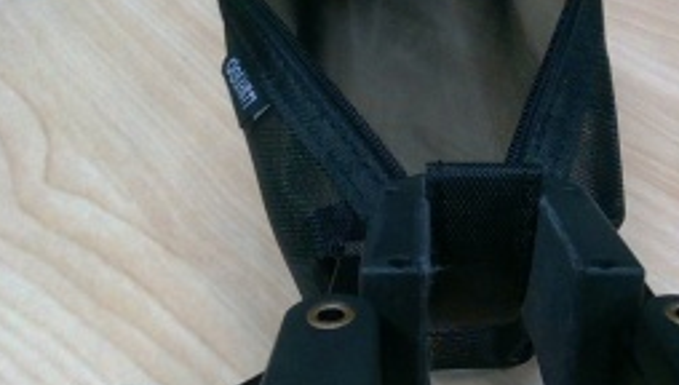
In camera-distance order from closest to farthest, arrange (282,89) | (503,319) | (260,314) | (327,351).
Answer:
(327,351), (503,319), (282,89), (260,314)

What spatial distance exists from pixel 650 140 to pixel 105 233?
0.632 ft

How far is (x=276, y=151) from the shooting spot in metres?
0.12

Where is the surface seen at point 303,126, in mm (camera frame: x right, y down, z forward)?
(-7, -13, 118)

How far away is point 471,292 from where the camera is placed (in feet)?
0.31

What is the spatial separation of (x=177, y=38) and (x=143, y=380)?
0.15 metres

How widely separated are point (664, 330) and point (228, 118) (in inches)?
7.29

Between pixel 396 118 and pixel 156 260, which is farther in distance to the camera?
pixel 396 118

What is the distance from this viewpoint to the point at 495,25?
23.5 cm

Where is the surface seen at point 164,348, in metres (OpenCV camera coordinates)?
(-0.047, 0.043, 0.167)

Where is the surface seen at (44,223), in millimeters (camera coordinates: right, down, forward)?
(-93, 10, 199)

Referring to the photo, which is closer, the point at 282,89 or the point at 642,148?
the point at 282,89

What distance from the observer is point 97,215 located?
0.20 meters

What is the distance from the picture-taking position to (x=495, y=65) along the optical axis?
0.23 m

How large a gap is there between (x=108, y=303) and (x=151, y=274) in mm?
14

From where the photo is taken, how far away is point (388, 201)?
9.0cm

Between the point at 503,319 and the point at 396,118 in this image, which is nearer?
the point at 503,319

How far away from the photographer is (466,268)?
93 mm

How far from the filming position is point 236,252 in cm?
18.6

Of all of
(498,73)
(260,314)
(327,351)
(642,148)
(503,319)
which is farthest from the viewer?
(498,73)

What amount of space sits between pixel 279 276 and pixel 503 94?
110 mm

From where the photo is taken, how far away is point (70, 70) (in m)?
0.25

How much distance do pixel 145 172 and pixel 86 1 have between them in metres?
0.12
